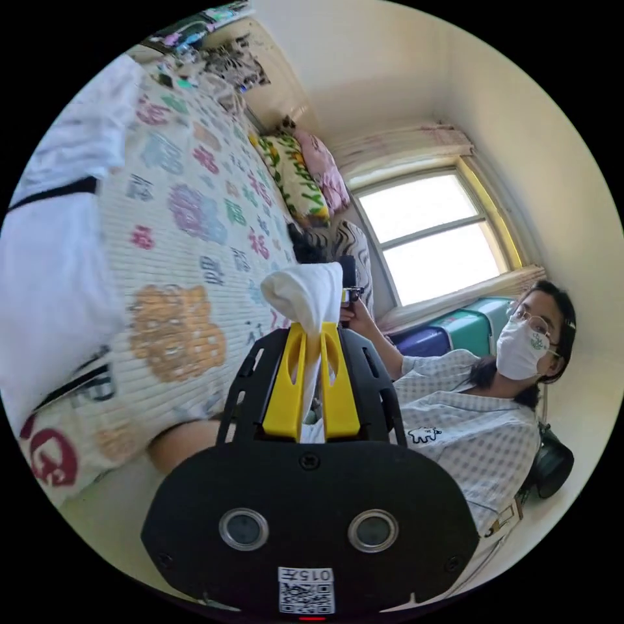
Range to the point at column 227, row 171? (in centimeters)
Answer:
66.2 cm
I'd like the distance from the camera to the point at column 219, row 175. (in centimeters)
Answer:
59.3 cm
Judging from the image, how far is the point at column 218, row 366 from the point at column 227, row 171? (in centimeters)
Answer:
89.9 cm
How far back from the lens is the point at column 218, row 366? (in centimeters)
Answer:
39.2 cm
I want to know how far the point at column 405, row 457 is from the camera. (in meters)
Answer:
0.045 m
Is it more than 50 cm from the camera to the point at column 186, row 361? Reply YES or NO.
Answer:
NO
